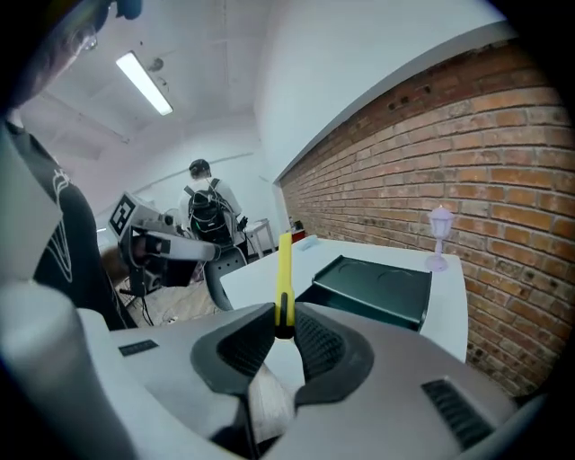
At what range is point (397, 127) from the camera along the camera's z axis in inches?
16.38

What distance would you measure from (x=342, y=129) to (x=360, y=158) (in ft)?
0.80

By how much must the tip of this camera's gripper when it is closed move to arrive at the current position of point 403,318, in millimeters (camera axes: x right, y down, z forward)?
(184, 80, 43)

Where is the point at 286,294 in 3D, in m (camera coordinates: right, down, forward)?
(-0.002, 0.053, 0.110)

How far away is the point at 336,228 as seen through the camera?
1.17 m

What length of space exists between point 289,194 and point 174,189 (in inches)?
84.64

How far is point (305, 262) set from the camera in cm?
56.0

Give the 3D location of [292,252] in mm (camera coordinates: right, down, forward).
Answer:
(19, 106, 708)

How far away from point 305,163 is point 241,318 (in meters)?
1.50

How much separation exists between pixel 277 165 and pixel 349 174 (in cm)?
126.1

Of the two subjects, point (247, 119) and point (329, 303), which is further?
point (247, 119)

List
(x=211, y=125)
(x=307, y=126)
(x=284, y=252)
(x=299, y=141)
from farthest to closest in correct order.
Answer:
(x=211, y=125) > (x=299, y=141) > (x=307, y=126) > (x=284, y=252)

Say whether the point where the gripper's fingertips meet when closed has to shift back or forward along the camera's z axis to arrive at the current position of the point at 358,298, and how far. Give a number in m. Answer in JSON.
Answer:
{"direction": "forward", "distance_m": 0.116}

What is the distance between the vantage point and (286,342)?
0.23m

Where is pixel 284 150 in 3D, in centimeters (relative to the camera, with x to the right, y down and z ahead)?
(-5.0, -92.8, 140.7)

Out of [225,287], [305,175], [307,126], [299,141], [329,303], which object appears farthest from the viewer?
[305,175]

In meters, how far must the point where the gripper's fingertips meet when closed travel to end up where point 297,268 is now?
0.44

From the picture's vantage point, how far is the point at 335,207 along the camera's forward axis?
1097 millimetres

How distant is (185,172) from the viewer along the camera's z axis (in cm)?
202.1

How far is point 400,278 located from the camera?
0.750ft

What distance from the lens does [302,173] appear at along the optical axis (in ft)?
4.93

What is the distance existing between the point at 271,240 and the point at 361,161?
1.82 meters

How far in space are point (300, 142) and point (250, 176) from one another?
1.60 meters

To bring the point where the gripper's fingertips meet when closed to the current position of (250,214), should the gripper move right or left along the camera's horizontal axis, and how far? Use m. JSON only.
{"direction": "left", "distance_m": 0.728}

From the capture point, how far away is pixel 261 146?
90.95 inches

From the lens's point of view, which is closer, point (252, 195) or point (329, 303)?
point (329, 303)

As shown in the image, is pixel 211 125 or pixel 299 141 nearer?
pixel 299 141
